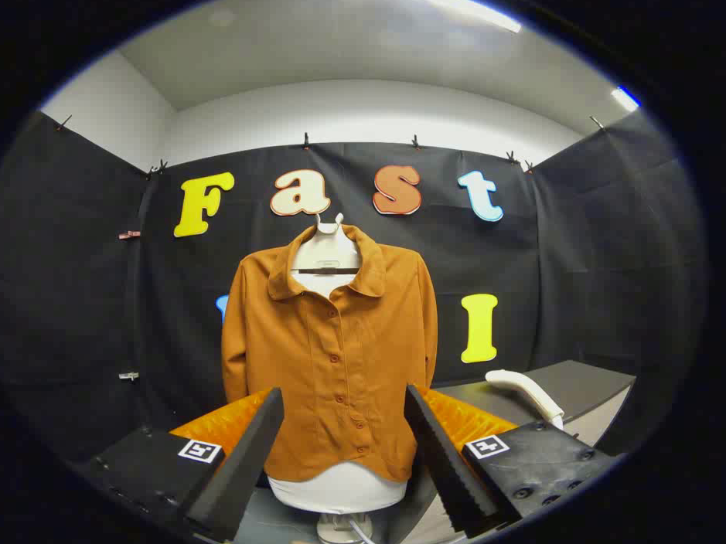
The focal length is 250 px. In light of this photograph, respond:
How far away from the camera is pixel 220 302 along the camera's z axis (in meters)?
0.857

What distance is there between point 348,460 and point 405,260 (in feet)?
1.705

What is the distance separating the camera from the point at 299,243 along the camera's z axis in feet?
1.690

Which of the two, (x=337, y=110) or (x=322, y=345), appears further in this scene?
(x=337, y=110)

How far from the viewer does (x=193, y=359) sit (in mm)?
803

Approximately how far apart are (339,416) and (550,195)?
53.96 inches

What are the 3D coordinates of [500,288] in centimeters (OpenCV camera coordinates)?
(59.5, 7.4, 97.7)

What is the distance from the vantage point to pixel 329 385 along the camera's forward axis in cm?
43.7

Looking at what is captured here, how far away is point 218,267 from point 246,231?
7.81 inches

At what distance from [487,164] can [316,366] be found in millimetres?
1266

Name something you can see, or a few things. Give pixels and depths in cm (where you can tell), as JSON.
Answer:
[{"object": "white garment steamer", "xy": [527, 394], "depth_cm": 38.9}, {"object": "dress form", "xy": [338, 490]}, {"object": "orange shirt", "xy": [331, 358], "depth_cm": 45.1}, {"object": "dark table", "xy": [585, 382]}]

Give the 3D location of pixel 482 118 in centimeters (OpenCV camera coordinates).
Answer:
(76.9, -110.5, 116.3)

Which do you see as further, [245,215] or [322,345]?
[245,215]

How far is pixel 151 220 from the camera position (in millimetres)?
860

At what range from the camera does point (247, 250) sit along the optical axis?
0.899 m

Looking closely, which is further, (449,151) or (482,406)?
(449,151)

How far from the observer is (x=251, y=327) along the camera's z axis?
1.467 feet

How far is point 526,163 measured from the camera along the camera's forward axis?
3.607 ft
